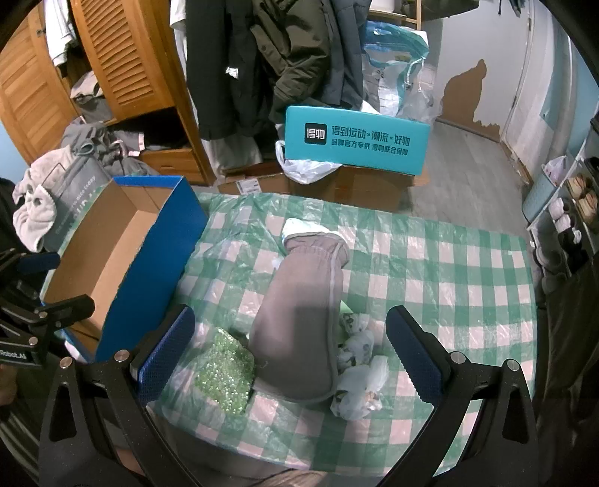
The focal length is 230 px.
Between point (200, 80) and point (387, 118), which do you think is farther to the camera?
point (200, 80)

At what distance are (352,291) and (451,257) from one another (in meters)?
0.181

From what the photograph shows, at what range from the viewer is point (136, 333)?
25.0cm

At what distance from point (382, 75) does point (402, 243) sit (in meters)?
0.388

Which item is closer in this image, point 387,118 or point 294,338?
point 294,338

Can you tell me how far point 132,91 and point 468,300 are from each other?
1.131 m

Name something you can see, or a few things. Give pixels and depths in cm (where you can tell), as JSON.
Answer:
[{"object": "wooden wardrobe", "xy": [112, 63]}, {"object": "teal box", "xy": [355, 140], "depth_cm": 47.5}, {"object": "open blue cardboard box", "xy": [149, 262], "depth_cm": 27.0}, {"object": "long grey fabric pouch", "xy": [299, 321], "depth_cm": 23.7}, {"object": "green checked tablecloth", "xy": [441, 277], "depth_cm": 30.4}]

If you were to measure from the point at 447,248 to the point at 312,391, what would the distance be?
0.302 m

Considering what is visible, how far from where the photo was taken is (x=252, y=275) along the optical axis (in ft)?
1.090

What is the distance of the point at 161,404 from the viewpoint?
224 millimetres

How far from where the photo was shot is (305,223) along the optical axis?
1.051 ft

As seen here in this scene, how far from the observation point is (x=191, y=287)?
0.330 metres

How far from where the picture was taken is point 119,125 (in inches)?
31.76

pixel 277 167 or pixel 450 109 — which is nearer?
pixel 277 167

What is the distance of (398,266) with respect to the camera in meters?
0.325

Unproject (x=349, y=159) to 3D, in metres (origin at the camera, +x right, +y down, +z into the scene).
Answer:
(0.140, -0.196, 0.508)

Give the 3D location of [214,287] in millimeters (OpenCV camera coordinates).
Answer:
(-108, 64, 315)

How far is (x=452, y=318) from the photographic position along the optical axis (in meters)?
0.271
